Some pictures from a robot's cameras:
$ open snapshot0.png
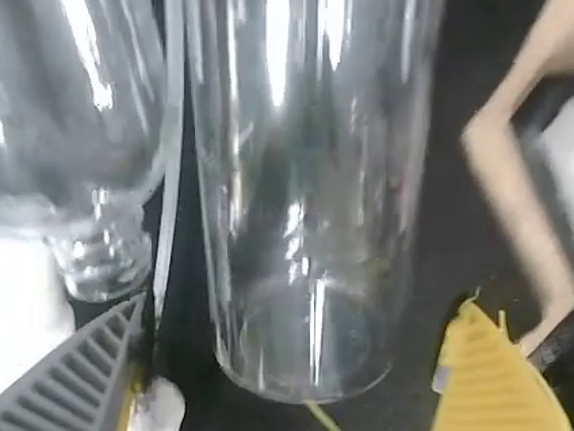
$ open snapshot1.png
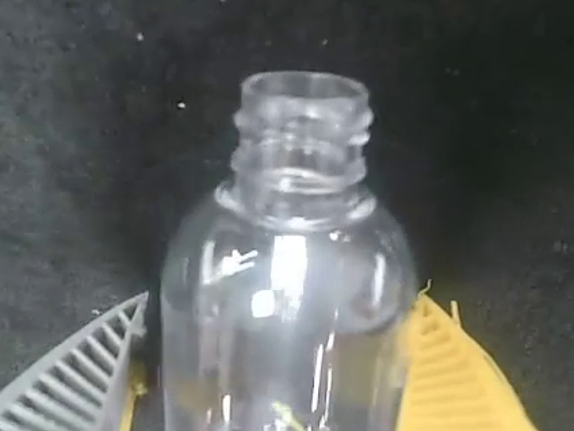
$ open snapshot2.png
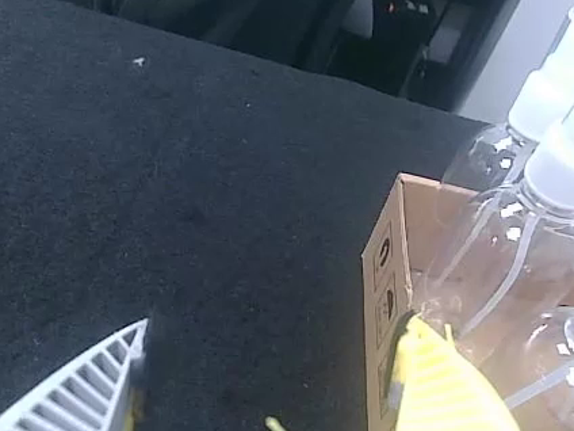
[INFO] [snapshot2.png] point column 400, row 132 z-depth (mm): 417
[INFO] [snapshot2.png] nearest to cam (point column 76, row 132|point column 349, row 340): point column 349, row 340
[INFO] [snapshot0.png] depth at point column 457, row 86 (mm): 142
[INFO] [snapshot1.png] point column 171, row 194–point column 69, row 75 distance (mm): 29
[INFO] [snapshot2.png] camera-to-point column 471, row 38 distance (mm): 1740
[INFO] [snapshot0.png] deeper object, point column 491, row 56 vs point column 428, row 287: point column 428, row 287
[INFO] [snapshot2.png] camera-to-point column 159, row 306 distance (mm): 262
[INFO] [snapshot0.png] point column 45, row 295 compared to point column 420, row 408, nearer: point column 45, row 295
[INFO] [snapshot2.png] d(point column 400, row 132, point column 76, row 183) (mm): 215
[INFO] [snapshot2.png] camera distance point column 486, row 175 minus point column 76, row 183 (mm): -66
